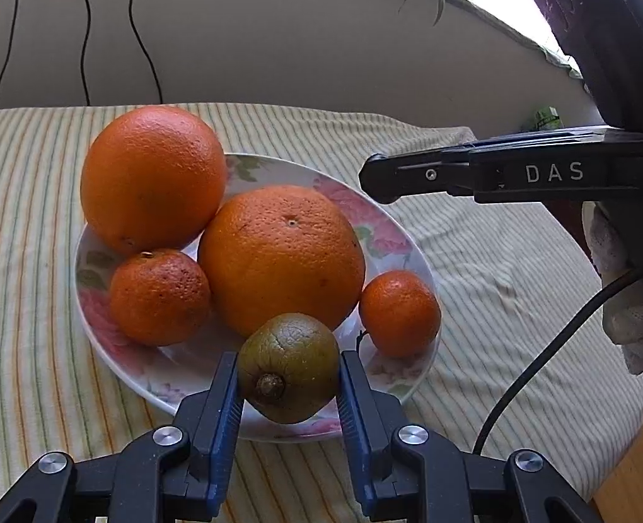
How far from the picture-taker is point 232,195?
0.742ft

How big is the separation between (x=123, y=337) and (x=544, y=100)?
36.82 inches

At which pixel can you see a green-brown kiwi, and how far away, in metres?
[289,366], 0.104 metres

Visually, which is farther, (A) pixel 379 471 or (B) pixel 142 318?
(B) pixel 142 318

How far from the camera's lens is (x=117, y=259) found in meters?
0.158

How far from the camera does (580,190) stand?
9.9 centimetres

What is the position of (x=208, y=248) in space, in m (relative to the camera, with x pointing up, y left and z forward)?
(0.005, 0.045, 0.150)

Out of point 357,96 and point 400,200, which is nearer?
point 400,200

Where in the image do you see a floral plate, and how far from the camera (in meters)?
(364,221), 0.233 meters

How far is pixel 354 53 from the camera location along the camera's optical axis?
0.507m

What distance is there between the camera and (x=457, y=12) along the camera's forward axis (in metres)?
0.507

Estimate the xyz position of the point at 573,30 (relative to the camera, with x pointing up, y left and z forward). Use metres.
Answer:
(0.092, -0.105, 0.111)

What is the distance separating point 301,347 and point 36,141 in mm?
264

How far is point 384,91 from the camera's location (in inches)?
22.78

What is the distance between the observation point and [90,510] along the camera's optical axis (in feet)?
0.187

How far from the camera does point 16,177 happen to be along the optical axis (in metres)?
0.194

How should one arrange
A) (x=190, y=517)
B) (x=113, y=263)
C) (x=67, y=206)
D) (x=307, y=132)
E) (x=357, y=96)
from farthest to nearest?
(x=357, y=96) → (x=307, y=132) → (x=67, y=206) → (x=113, y=263) → (x=190, y=517)

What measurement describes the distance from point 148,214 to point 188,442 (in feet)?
0.300

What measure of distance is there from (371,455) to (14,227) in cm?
22.1
